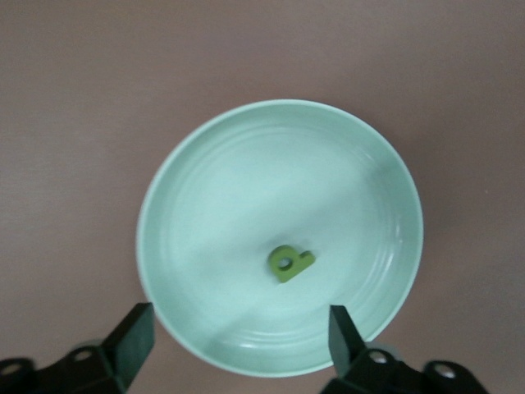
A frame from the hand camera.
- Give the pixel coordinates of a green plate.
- [206, 164]
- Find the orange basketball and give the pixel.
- I don't see an orange basketball.
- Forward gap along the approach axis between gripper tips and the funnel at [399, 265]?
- I can't spot any funnel.
